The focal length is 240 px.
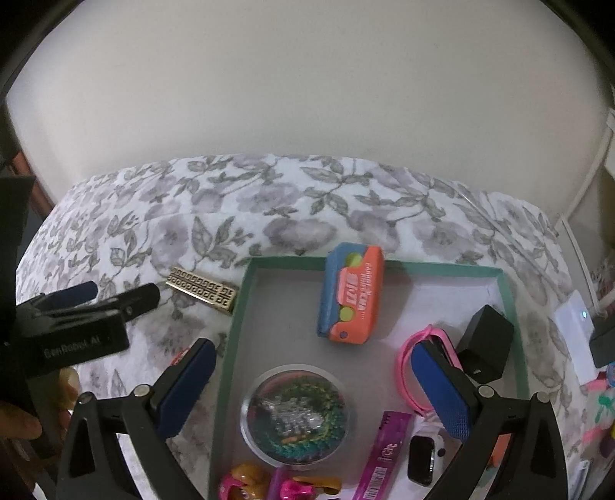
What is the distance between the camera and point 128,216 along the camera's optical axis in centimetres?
28.4

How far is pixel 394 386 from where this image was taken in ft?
0.494

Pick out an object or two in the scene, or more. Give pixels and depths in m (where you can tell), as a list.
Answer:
- round clear dish [296,414]
- pink watch band [407,357]
- gold patterned bar [203,290]: 0.191 m
- purple packet [384,453]: 0.115 m
- black cube [486,342]: 0.134 m
- teal-rimmed tray [234,327]: 0.157 m

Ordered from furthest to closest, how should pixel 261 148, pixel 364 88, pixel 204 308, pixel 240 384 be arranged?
1. pixel 261 148
2. pixel 364 88
3. pixel 204 308
4. pixel 240 384

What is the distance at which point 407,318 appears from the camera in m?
0.178

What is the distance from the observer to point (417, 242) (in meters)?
0.223

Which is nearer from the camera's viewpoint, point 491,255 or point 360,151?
point 491,255

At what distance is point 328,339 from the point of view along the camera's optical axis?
17.5cm

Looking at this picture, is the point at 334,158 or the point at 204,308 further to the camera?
the point at 334,158

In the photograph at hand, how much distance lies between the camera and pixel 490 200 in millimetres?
263

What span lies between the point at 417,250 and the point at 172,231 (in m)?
0.276

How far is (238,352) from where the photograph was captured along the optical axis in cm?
15.9

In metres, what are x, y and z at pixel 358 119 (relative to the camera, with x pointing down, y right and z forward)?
(-0.212, 0.066, 0.279)

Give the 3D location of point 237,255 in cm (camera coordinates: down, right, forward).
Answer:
(-1.5, -7.3, 22.5)

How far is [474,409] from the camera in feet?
0.181

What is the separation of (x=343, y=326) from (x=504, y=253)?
221mm

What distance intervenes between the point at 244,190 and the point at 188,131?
213 millimetres

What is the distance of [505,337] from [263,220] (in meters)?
0.253
